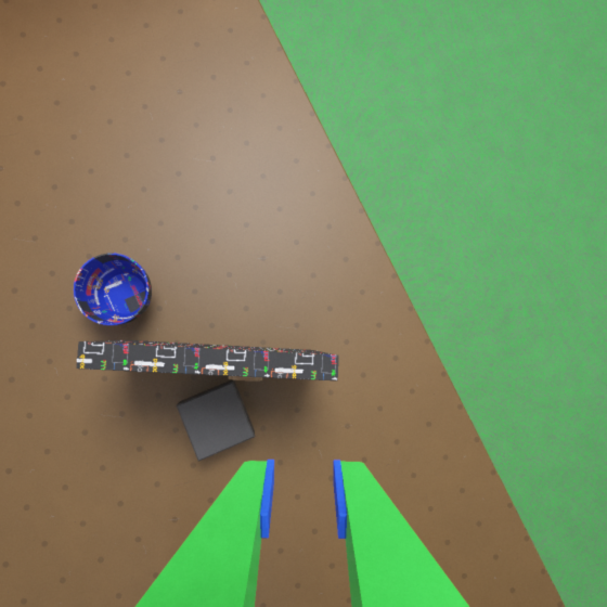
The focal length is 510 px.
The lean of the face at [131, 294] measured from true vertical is 90 deg.
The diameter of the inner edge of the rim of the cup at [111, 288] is 67 mm.
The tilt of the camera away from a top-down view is 7 deg.
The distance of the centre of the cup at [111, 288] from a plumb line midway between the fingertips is 168 mm.
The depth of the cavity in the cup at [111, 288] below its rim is 55 mm.
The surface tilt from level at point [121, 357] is 0 deg.
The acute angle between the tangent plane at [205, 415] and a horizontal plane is 0 deg.
